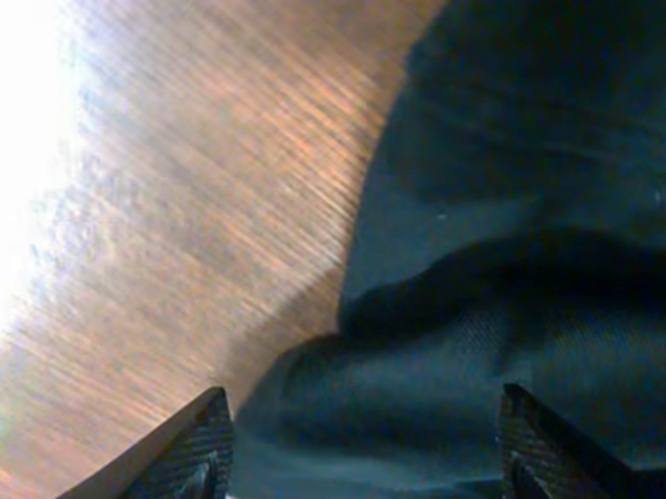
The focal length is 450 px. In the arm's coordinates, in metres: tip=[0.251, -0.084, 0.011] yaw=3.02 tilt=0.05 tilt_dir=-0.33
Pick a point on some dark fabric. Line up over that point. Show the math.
Dark fabric: pixel (580, 258)
Spot straight below the gripper: (366, 373)
Offset right in the picture ≈ 0.045 m
Offset up in the picture ≈ 0.029 m
Picture right, in the arm's axes = (cos(yaw), sin(yaw)) = (cos(3.02), sin(3.02)) = (-0.993, 0.121)
Picture up, in the arm's axes = (-sin(yaw), cos(yaw)) = (-0.121, -0.993)
Move = offset right · picture right + offset up · picture up = 0.045 · (-0.993, 0.121) + 0.029 · (-0.121, -0.993) = (-0.048, -0.023) m
Goal = tip + move = (0.251, -0.084) + (-0.048, -0.023) = (0.203, -0.107) m
Length of the move = √((-0.048)² + (-0.023)²) = 0.053 m
Lined up before the move (within 0.02 m)? 0.053 ≥ 0.02, so no
